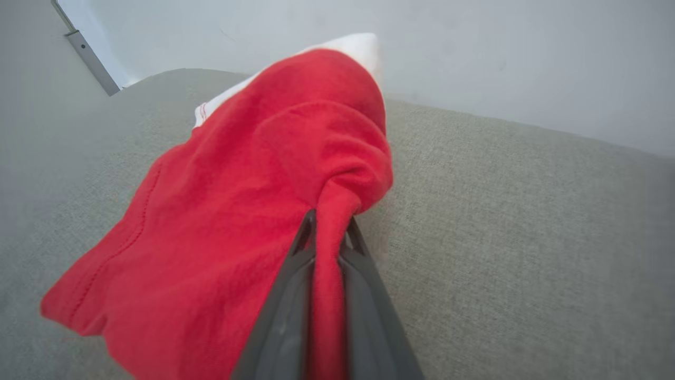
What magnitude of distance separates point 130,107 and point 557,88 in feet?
1.635

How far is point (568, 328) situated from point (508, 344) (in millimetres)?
32

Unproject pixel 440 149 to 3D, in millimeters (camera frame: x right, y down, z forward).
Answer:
(83, -30, 208)

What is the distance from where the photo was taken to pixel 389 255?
0.146 metres

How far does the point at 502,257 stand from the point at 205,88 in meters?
0.314

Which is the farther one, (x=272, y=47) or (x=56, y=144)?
(x=272, y=47)

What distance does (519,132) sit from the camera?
229 millimetres

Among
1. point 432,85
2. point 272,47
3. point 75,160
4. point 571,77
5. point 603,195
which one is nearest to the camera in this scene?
point 603,195

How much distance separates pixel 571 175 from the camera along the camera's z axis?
0.187 meters

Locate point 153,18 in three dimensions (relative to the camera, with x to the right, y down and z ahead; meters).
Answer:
(-0.423, -0.390, 0.577)

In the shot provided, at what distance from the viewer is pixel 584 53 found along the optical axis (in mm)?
282

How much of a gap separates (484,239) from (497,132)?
122mm

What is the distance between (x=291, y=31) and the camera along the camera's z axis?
1.444 ft

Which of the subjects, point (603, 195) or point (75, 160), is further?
point (75, 160)

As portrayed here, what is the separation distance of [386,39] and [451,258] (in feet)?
1.134

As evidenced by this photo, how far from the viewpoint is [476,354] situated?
0.114 m

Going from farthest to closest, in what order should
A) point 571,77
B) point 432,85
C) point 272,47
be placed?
point 272,47 → point 432,85 → point 571,77

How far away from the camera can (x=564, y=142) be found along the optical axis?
219 millimetres

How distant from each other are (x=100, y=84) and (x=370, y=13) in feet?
2.899

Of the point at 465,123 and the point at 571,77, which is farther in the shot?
the point at 571,77

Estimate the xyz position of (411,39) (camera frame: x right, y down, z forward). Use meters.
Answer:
(0.103, -0.208, 0.361)

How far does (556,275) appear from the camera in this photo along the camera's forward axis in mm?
135

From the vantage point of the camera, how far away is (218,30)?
1.681ft
